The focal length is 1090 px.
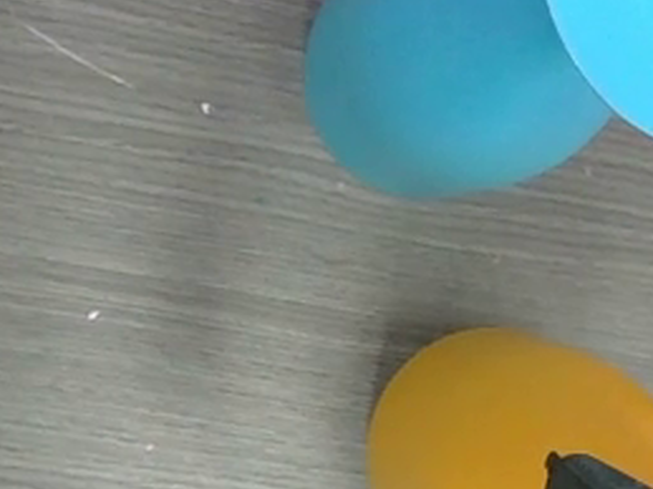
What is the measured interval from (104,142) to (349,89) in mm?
78

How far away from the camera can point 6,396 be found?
326mm

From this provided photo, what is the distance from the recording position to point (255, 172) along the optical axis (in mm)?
344

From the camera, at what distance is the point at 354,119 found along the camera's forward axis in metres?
0.318

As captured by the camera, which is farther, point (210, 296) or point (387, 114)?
point (210, 296)

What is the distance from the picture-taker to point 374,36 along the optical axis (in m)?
0.296

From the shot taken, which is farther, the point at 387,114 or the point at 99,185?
the point at 99,185

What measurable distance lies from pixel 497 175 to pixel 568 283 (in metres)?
0.087

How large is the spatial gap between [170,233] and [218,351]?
4.0 centimetres

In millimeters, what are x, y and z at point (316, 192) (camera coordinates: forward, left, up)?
(349, 4, 16)

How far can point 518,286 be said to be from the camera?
0.365 meters

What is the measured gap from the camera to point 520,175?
11.70 inches

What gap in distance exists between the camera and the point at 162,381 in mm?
337

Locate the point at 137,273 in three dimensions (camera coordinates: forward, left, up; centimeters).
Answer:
(33.5, 5.9, -0.9)

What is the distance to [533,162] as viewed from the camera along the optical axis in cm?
28.9

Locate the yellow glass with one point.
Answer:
(500, 465)

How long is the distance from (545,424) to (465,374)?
0.043m
